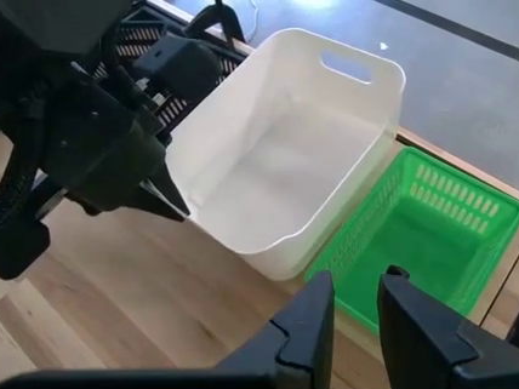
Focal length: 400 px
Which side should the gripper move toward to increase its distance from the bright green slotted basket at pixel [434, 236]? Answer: Left.
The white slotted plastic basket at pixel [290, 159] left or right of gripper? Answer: Left.
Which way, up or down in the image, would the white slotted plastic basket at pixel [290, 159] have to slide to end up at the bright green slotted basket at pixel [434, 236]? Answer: Down.
